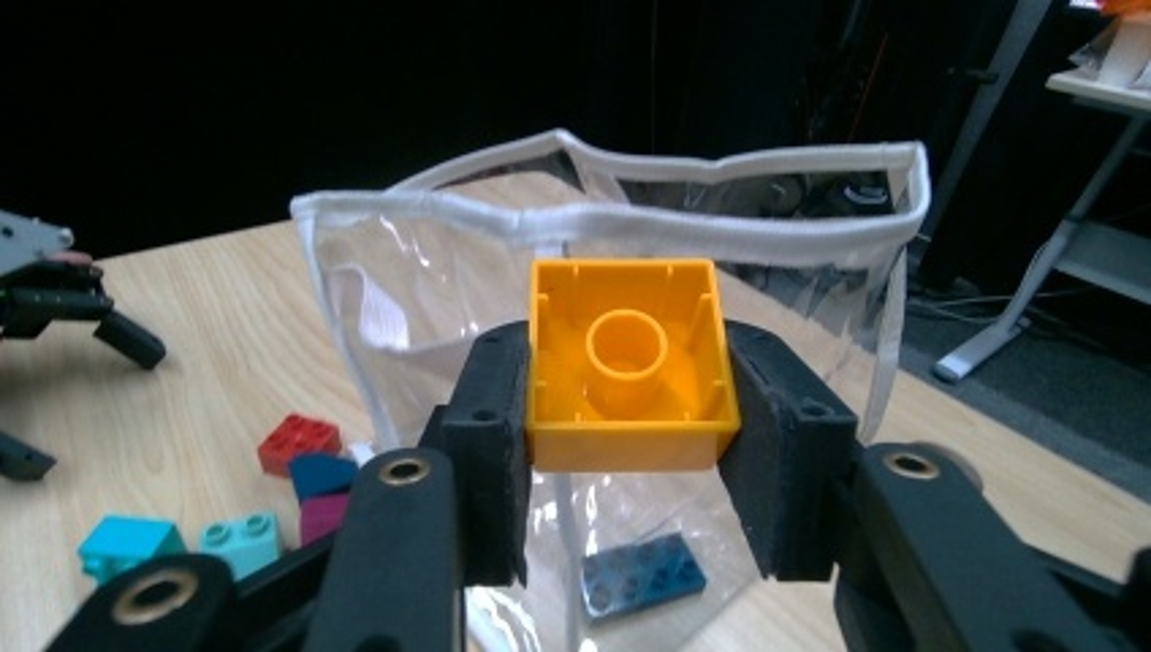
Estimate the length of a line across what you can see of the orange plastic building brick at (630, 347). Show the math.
Actual span ≈ 3.9 cm
Edges: (629, 262), (633, 469)
Span in pixels = sqrt((633 - 629)^2 + (469 - 262)^2) = 207 px
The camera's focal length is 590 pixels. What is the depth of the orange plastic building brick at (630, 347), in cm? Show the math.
Depth = focal length * actual span / span in pixels = 590 * 3.9 / 207 = 11.1 cm
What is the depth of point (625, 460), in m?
0.096
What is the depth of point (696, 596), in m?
0.294
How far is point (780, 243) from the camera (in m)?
0.181
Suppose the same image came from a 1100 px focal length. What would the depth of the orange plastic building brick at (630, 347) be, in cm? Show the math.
Depth = focal length * actual span / span in pixels = 1100 * 3.9 / 207 = 20.7 cm
